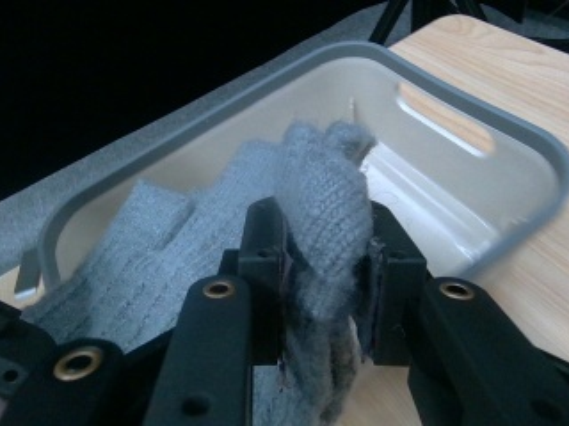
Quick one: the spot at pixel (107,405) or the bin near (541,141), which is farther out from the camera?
The bin near (541,141) is more distant.
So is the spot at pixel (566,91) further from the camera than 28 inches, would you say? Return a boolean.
False
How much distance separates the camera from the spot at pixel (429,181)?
Its depth is about 30.1 centimetres.
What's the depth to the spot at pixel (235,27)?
121.6 centimetres, roughly.
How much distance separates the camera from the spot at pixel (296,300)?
Looks like 8.0 centimetres.
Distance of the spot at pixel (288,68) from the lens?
Maybe 28.7 centimetres.
